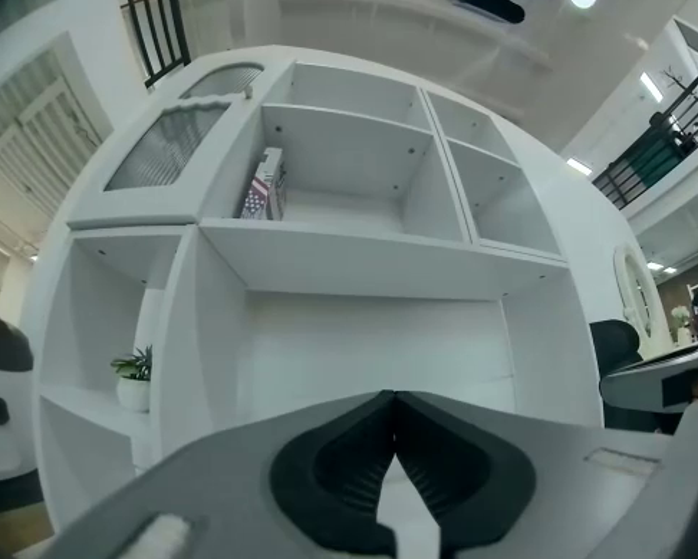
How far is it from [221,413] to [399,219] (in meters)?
0.619

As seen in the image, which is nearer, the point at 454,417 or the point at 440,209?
the point at 454,417

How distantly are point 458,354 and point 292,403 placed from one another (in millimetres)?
427

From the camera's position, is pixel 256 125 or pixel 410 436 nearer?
pixel 410 436

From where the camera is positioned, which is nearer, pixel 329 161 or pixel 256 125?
pixel 256 125

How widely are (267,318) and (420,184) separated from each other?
0.495 metres

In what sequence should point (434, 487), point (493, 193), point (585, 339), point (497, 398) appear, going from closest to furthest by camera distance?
point (434, 487) < point (585, 339) < point (497, 398) < point (493, 193)

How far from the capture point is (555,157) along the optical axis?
1.062 m

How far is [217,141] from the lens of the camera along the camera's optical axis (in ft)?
1.027

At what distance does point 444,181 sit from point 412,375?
1.449 feet

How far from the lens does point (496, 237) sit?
0.566m

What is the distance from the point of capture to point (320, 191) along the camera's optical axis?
2.050 ft

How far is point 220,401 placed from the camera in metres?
0.313

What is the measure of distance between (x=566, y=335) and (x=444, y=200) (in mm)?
409

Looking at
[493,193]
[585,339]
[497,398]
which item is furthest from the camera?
[493,193]

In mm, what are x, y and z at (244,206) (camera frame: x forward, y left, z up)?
(369, 187, 129)

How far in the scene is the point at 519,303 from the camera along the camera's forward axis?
47.9 centimetres

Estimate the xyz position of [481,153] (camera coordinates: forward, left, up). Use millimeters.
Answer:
(446, -326, 332)

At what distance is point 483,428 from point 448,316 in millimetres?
532

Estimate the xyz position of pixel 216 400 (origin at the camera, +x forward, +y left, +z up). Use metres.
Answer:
(0.299, 0.217, -0.186)

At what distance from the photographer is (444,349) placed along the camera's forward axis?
19.81 inches

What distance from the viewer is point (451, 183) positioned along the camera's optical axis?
36.6 cm

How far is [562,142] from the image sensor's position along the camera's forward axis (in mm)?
3120
